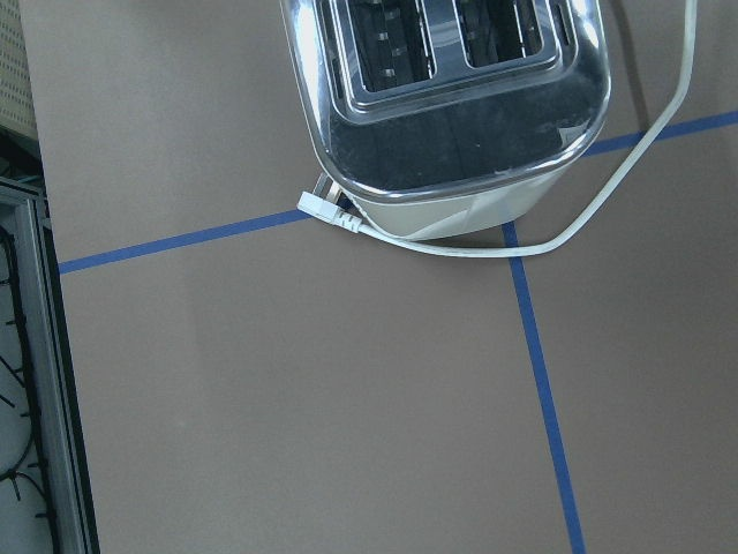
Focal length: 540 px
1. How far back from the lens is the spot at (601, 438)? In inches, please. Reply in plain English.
I'd estimate 16.2 inches.
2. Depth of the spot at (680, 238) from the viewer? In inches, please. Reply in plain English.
16.2 inches from the camera.
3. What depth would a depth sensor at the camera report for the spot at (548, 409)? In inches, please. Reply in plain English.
Somewhere near 16.4 inches.
